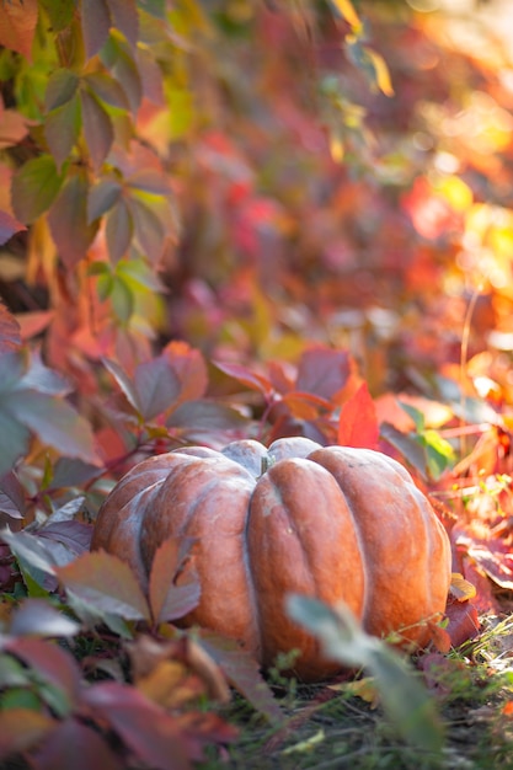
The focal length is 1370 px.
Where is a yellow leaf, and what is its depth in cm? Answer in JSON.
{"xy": [380, 71], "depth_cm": 154.7}
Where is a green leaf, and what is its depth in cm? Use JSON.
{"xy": [377, 664], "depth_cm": 89.4}
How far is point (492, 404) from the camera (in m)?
1.53
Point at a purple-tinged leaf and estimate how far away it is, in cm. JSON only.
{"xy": [71, 219], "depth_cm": 138.9}
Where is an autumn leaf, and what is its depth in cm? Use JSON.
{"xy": [358, 421], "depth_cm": 126.6}
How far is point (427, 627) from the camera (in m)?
1.14
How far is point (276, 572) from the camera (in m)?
1.08
